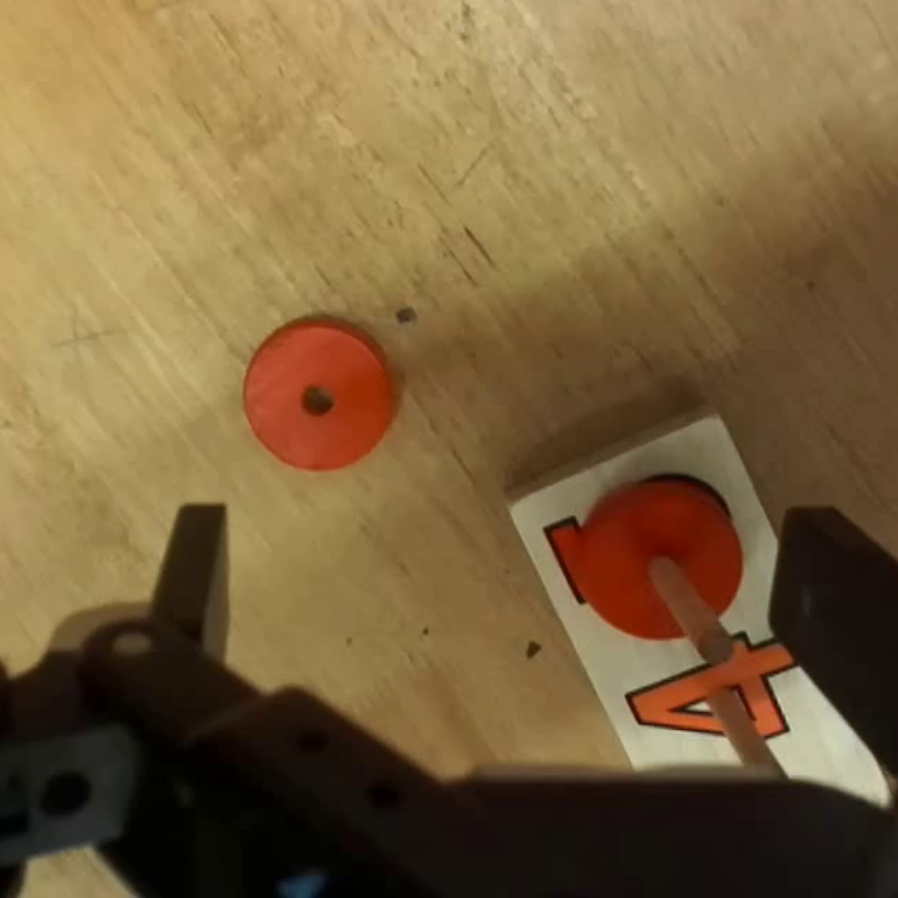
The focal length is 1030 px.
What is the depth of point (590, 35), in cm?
23.3
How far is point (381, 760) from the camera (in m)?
0.089
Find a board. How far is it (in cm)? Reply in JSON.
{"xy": [652, 679], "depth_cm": 25.1}
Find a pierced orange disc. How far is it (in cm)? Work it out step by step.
Pixel: (316, 375)
Edge pixels: (318, 319), (318, 469)
Span in the image = 469 − 319 = 150 px
Physical span ≈ 3.7 cm
Distance = focal length × physical span / span in the image = 1030 × 3.7 / 150 = 25.4 cm
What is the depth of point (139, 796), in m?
0.116
